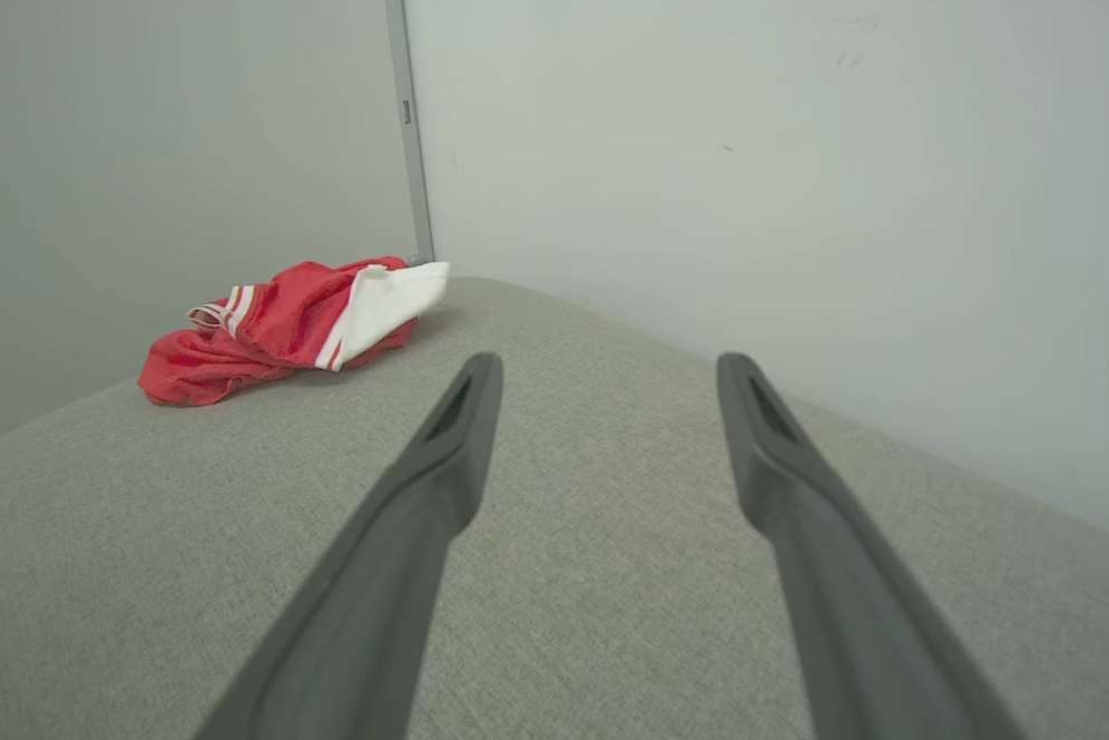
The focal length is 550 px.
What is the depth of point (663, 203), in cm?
67.2
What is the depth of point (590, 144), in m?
0.723
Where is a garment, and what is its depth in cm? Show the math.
Location: (317, 319)
Endpoints: (146, 361), (445, 285)
Size in the image = sqrt((445 - 146)^2 + (361 - 285)^2) = 309 px
Actual size: about 25.3 cm
Depth = focal length * actual size / size in the image = 550 * 25.3 / 309 = 45.0 cm
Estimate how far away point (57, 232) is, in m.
0.647
